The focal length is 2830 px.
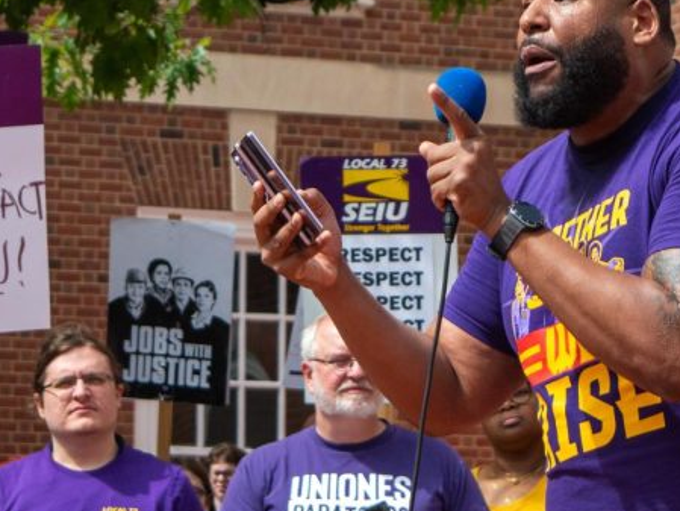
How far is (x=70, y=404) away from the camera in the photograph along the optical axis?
27.5 ft

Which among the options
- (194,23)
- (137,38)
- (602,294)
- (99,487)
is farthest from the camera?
(194,23)

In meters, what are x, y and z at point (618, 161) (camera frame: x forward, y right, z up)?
(4.27, 0.42, 0.14)

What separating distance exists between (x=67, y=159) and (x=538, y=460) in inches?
461

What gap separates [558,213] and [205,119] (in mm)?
16271

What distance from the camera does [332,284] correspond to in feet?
13.7

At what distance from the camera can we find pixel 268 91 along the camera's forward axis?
68.2 ft

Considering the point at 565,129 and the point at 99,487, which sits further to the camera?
the point at 99,487

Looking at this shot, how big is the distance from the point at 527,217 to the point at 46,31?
46.0ft

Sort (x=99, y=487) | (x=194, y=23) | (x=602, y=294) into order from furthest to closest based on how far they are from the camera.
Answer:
(x=194, y=23), (x=99, y=487), (x=602, y=294)

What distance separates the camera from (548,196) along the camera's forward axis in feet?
14.5

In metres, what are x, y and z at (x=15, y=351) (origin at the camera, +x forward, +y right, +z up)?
(19.59, -2.24, -0.66)

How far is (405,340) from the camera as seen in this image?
4.39 metres

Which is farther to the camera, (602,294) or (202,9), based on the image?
(202,9)

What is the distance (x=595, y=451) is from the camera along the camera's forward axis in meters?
4.12

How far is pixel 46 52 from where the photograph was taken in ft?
57.2

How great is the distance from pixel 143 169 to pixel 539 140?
2.97 metres

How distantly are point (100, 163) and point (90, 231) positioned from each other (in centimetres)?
51

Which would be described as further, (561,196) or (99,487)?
(99,487)

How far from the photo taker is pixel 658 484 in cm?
405

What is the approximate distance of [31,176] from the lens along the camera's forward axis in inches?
345

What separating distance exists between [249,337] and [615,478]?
54.4ft

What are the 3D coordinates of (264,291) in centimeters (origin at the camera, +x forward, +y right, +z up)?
(2085, -56, -27)
